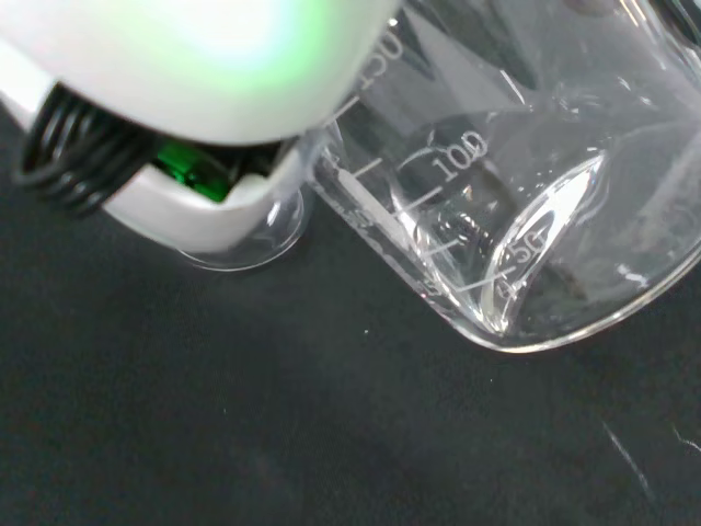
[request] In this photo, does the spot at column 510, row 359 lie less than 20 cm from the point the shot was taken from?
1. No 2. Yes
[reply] 1.
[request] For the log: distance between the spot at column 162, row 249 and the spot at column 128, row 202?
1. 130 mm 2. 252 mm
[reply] 1.
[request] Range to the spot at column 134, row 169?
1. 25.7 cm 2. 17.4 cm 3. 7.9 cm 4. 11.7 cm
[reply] 4.
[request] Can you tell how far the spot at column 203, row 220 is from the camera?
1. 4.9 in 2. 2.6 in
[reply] 1.
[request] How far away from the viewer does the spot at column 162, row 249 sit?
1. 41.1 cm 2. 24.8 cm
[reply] 2.
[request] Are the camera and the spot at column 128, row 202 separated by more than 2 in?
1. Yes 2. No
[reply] 1.
